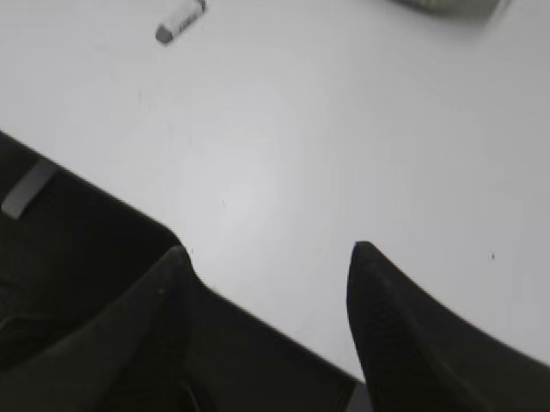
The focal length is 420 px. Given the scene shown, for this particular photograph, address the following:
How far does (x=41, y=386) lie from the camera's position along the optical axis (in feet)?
0.198

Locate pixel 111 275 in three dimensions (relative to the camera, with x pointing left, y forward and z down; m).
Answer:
(0.412, 1.054, 0.213)

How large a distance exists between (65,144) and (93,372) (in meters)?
0.354

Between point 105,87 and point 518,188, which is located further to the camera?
point 105,87

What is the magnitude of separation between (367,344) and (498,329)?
256 millimetres

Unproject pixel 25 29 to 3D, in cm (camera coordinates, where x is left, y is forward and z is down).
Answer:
(25.3, 42.7, -16.2)

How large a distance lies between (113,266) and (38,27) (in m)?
0.749

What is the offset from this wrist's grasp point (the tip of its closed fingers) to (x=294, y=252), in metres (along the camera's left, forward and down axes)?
(-0.015, 0.213, 0.024)

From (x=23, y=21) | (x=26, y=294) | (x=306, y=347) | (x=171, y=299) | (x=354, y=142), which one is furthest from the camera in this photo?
(x=26, y=294)

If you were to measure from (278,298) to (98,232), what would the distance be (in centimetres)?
90.7

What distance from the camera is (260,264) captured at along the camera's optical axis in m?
0.329

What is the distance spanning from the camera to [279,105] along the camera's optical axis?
395mm

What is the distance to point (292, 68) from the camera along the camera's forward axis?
1.359ft

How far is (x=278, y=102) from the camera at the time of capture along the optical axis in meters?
0.396

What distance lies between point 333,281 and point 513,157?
0.655ft

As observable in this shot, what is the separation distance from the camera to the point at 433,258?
1.094 feet

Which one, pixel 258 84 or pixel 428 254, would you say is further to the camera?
pixel 258 84

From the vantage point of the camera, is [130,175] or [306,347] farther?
[130,175]

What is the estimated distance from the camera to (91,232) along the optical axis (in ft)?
3.601

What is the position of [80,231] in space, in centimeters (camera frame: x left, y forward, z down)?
(50.8, 109.8, 10.6)

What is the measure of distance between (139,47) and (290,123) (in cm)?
17.2

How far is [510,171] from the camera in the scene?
1.212 ft

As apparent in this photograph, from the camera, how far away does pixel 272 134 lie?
15.01 inches

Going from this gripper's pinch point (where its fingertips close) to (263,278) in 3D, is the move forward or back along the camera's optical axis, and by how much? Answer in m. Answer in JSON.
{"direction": "forward", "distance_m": 0.204}

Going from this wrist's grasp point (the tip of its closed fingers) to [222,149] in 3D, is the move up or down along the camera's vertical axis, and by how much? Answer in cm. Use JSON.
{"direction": "up", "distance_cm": 6.1}

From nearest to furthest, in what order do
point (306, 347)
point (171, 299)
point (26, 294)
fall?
point (171, 299) → point (306, 347) → point (26, 294)

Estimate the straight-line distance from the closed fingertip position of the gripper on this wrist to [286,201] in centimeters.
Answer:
23.3
